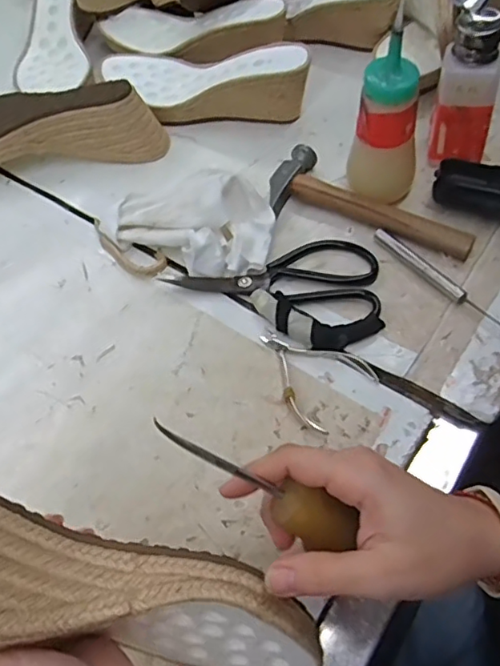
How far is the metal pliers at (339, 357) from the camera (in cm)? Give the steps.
Edges: (261, 343), (374, 370)
Actual size across the view: about 9.4 cm
Apparent size = sqrt((374 - 261)^2 + (370 - 343)^2) = 116 px
Focal length: about 560 px
Distance = focal length * actual size / apparent size = 560 * 9.4 / 116 = 45.4 cm
